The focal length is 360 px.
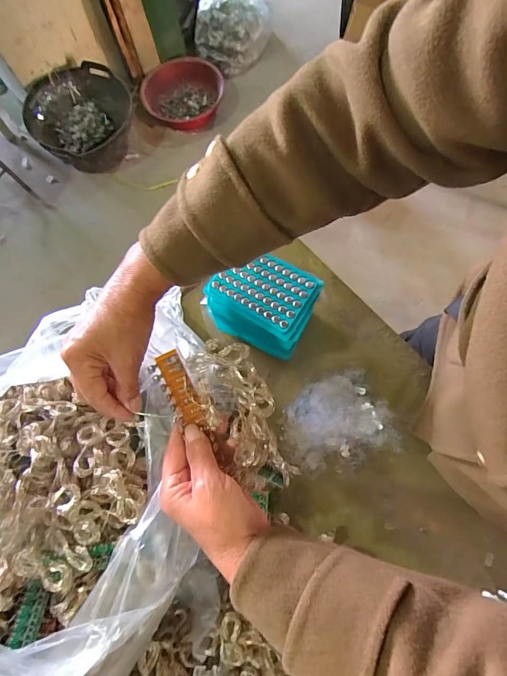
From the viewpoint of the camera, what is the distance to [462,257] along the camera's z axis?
143.3 centimetres

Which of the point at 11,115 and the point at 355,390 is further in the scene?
the point at 11,115

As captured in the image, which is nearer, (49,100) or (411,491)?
(411,491)

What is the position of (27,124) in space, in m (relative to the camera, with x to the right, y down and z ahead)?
(-0.869, -0.822, 1.403)

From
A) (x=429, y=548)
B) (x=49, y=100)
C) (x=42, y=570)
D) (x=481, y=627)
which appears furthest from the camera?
(x=49, y=100)

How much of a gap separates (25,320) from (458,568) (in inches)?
61.10

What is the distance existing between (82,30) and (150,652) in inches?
74.30

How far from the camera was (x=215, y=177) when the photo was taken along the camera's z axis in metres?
0.272

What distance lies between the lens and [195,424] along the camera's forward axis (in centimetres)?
32.9

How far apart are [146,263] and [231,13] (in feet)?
6.116

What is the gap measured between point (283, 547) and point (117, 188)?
5.336 feet

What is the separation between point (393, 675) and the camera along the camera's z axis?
0.694ft

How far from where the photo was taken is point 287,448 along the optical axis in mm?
529

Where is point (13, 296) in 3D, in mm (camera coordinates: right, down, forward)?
(-943, -163, 1436)

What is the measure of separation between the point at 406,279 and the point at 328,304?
3.107 ft

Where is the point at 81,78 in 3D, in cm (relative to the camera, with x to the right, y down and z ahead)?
(-69.3, -104.4, 147.0)

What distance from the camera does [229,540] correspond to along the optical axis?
0.899ft

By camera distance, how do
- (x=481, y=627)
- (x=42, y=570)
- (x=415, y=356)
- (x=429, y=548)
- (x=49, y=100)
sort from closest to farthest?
(x=481, y=627) < (x=42, y=570) < (x=429, y=548) < (x=415, y=356) < (x=49, y=100)

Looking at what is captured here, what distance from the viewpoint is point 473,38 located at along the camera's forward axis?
0.586 ft

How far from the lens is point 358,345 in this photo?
0.577 m

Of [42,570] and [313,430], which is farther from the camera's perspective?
[313,430]

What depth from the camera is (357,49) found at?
22.0 centimetres

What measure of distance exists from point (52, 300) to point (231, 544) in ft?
4.776
